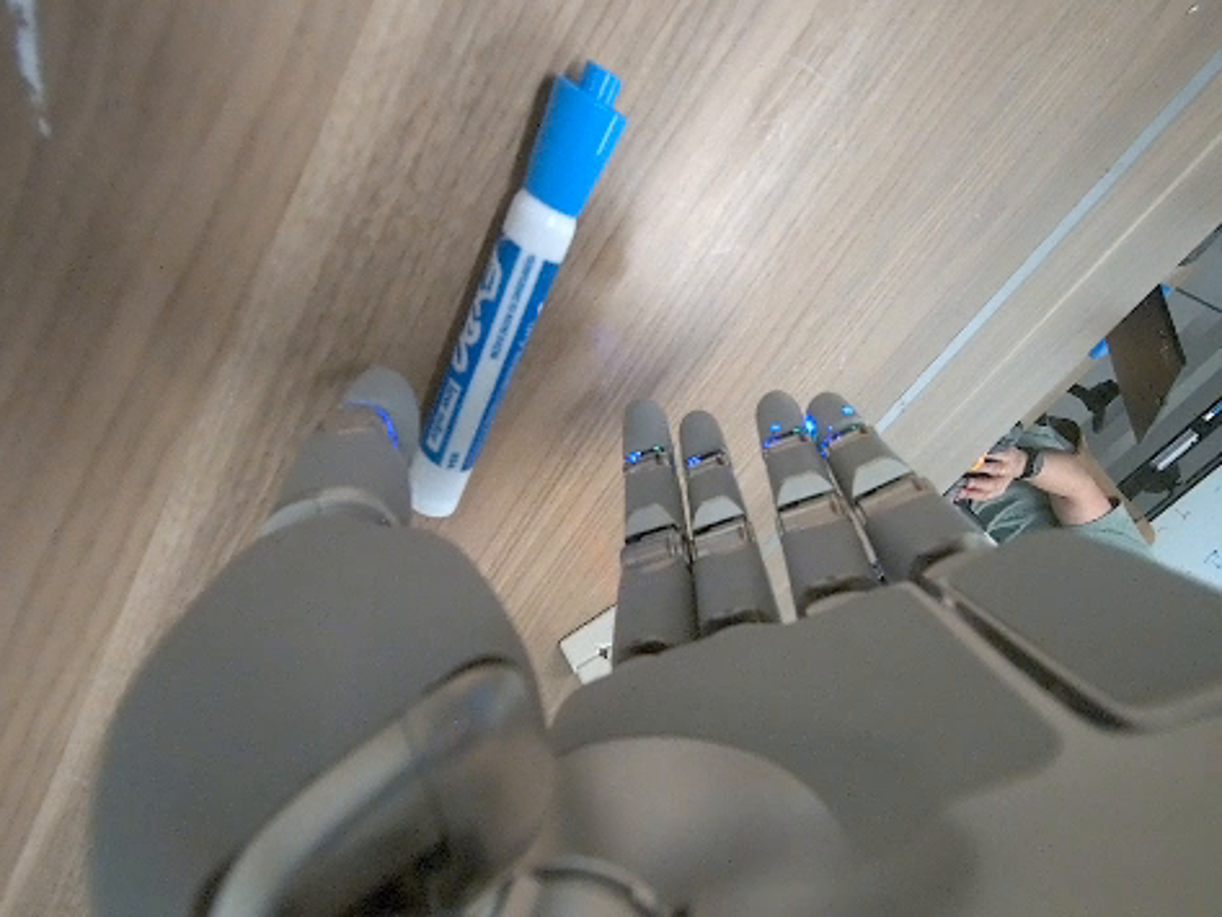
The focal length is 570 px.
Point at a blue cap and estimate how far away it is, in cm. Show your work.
Position in the image: (579, 127)
Endpoints: (542, 125), (613, 149)
Apparent size = sqrt((613 - 542)**2 + (149 - 125)**2) = 75 px
Physical size ~ 1.5 cm
Distance = focal length * physical size / apparent size = 570 * 1.5 / 75 = 11.4 cm
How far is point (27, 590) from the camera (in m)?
0.135
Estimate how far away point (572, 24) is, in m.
0.112
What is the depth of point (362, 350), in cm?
13.6
